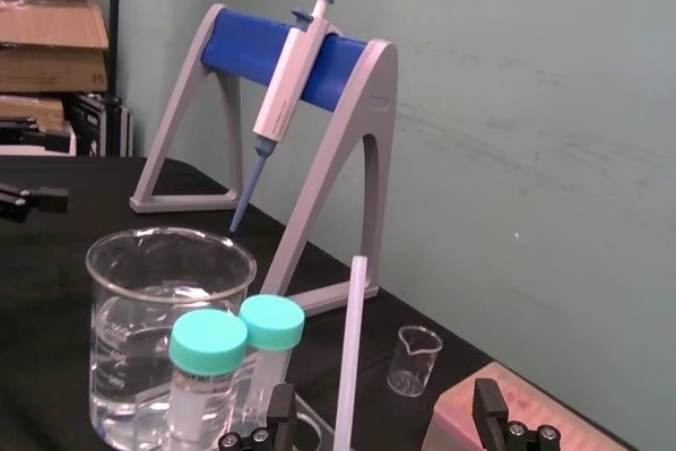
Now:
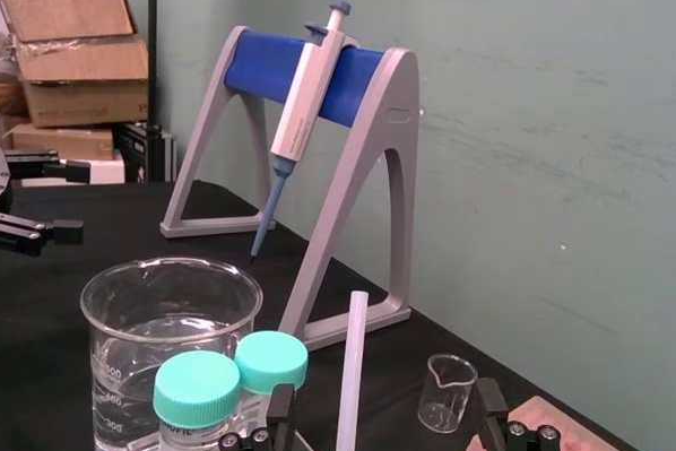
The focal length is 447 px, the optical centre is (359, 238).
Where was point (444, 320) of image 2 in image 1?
[404, 301]
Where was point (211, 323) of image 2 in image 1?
[205, 290]
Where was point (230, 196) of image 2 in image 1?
[197, 174]
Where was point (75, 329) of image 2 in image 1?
[50, 298]
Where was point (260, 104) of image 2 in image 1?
[236, 84]
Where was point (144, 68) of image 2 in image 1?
[99, 36]
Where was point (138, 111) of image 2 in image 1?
[91, 81]
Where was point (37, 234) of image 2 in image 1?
[23, 200]
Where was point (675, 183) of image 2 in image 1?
[617, 179]
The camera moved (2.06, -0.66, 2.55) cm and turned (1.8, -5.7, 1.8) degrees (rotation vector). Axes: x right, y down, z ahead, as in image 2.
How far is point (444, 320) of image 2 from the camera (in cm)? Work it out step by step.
Same point in image 1: (404, 301)
Lens distortion: small
Without the rotation = (404, 301) rotated by (-1.8, 5.7, -1.8) degrees = (452, 314)
Parallax in x = 452 - 444 = 8 px, too small to triangulate
Depth ~ 83.8 cm
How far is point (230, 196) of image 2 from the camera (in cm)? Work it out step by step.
Same point in image 1: (197, 174)
Lens distortion: small
Without the rotation = (197, 174) rotated by (-1.8, 5.7, -1.8) degrees = (245, 194)
Parallax in x = 245 - 230 = 15 px
Pixels from centre = 245 - 359 = -114 px
Depth = (focal length * move right - pixels from centre * move ahead) / parallax = (447 * 2.06 - (-114) * 2.55) / 15 = (920.82 - (-290.7)) / 15 = 1211.52 / 15 = 80.8 cm
